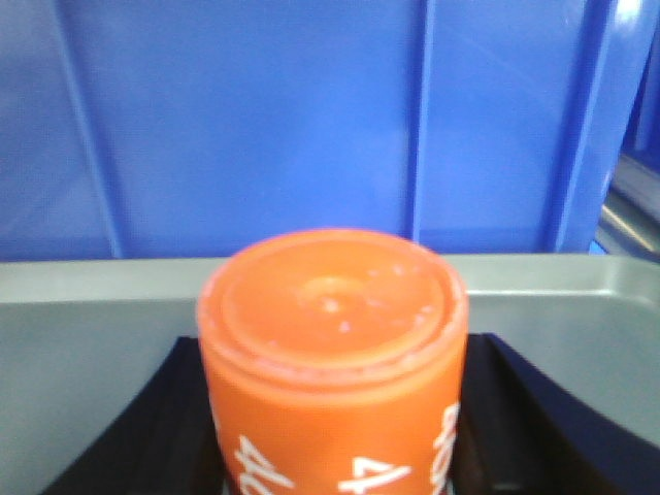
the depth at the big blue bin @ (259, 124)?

About 0.211 m.

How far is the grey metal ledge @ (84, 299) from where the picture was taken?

About 0.230 m.

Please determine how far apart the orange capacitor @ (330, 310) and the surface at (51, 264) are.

About 0.197 m.

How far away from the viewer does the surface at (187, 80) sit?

About 0.200 m.

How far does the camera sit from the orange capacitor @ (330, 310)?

About 0.079 m.

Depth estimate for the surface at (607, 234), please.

About 0.289 m.

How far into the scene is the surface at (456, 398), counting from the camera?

About 0.081 m.

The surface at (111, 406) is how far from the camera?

About 0.178 m.

